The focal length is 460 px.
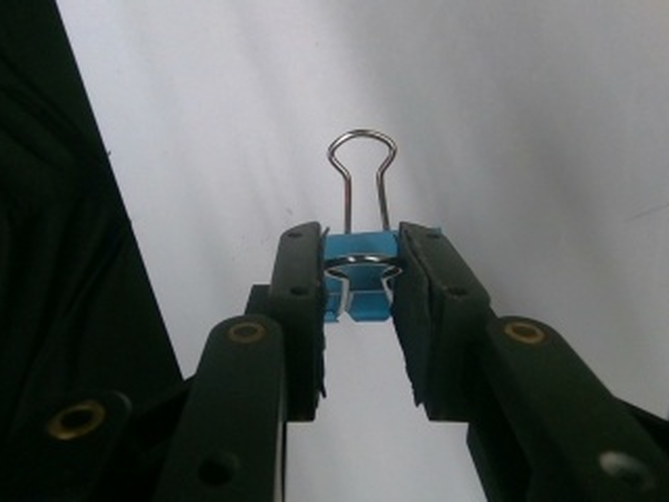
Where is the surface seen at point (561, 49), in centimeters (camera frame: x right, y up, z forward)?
(10.0, 8.9, 20.3)

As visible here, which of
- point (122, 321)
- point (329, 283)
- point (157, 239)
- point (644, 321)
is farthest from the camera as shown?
point (122, 321)

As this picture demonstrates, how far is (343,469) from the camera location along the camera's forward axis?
0.203 meters

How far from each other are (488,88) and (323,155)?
80 millimetres

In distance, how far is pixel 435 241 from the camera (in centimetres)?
10.5

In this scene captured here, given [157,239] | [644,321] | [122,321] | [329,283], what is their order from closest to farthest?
[329,283]
[644,321]
[157,239]
[122,321]

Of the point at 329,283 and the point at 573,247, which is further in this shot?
the point at 573,247

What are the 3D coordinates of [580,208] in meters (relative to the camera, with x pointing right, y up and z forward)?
(0.106, 0.019, 0.198)

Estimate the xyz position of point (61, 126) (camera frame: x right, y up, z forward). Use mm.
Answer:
(-184, 84, 299)

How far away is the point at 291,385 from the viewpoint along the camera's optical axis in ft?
0.272

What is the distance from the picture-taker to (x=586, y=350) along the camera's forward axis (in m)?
0.194

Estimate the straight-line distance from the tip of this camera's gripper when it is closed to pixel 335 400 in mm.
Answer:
110

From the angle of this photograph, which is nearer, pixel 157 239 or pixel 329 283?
pixel 329 283

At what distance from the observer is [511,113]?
0.204 meters

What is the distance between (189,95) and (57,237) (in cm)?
14.2

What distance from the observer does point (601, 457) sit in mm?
52

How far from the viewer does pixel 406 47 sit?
211 mm

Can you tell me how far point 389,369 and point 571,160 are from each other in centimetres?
12.1

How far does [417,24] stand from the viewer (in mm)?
211

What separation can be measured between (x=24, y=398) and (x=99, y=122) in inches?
7.12

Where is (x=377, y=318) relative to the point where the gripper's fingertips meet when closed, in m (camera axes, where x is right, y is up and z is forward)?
(0.006, -0.010, 0.010)

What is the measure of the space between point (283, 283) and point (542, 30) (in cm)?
18.8

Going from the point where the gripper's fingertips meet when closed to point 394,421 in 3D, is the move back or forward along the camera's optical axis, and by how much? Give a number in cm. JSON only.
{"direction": "forward", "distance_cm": 8.9}

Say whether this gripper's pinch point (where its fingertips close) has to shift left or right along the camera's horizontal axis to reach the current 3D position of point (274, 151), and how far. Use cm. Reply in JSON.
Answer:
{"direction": "left", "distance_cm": 3.4}

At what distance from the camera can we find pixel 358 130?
0.210 m

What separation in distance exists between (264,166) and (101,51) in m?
0.107

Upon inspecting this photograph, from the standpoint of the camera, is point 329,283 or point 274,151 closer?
point 329,283
